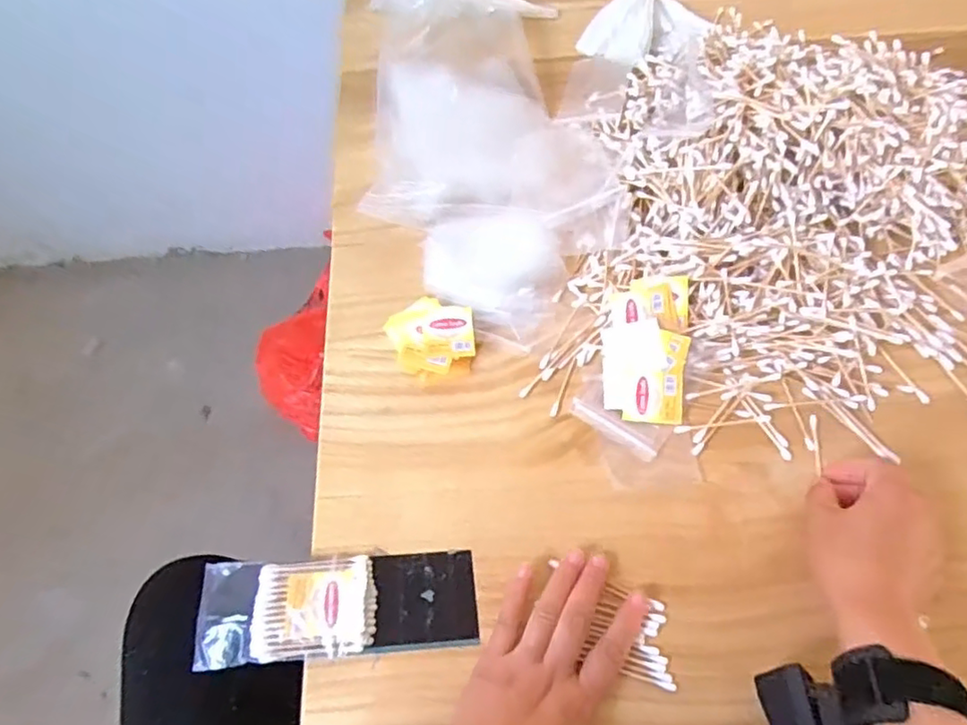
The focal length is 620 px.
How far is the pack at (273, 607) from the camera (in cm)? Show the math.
Edges: (197, 616), (376, 608)
Physical span ≈ 11.7 cm
Apparent span = √((376 − 197)² + (616 − 608)²) = 179 px
Distance from the camera = focal length × physical span / apparent span = 620 × 11.7 / 179 = 40.5 cm
